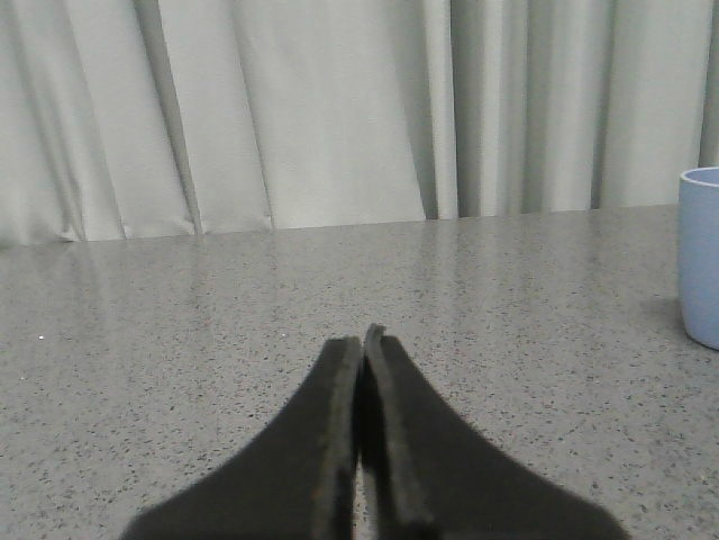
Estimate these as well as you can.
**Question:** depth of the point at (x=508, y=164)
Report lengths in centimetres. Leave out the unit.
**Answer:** 70.3

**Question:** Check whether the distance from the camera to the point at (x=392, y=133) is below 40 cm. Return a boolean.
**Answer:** false

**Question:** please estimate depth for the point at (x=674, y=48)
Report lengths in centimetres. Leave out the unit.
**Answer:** 66.1

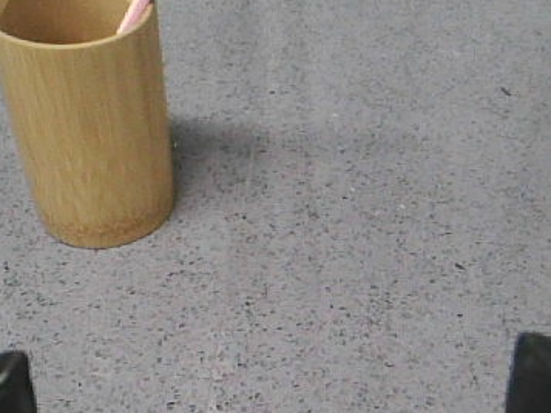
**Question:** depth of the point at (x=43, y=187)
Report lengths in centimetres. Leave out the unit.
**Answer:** 38.9

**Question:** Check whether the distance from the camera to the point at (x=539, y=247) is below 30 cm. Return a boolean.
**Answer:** false

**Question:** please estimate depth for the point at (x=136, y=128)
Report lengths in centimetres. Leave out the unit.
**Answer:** 36.7

